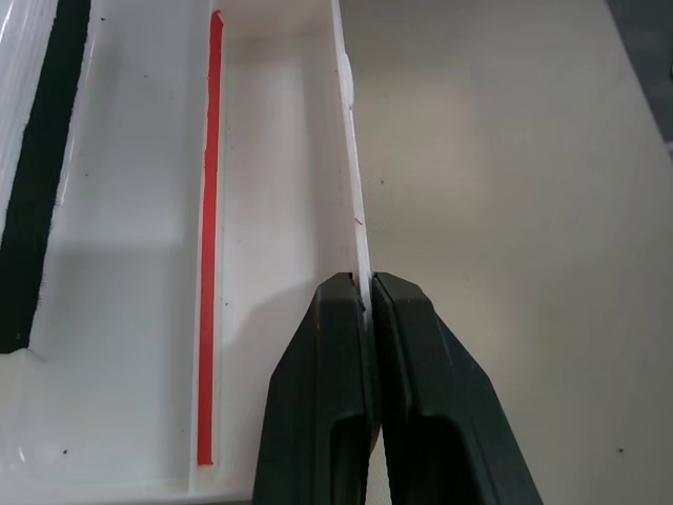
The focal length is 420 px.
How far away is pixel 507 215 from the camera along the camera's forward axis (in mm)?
129

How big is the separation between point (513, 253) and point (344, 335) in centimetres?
7.7

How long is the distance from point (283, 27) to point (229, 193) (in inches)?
2.57

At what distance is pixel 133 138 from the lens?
0.126 metres

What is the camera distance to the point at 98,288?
0.360 ft

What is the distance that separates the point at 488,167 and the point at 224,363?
0.102 m

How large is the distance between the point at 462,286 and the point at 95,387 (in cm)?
10.0

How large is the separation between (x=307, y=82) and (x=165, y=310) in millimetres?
87

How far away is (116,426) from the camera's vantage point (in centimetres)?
9.9

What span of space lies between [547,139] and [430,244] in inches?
2.44

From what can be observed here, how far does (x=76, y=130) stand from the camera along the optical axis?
0.126 m

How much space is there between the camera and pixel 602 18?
0.164 metres

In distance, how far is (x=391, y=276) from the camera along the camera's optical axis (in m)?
0.093

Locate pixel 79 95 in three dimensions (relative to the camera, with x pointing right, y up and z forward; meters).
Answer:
(-0.081, 0.051, 0.131)

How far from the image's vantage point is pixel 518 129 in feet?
0.471

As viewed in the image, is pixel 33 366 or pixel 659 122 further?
pixel 659 122

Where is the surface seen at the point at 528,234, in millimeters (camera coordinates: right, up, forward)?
(60, 7, 126)

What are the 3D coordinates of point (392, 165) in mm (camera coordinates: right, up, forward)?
(18, 28, 128)

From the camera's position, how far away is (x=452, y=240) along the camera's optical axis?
124 millimetres
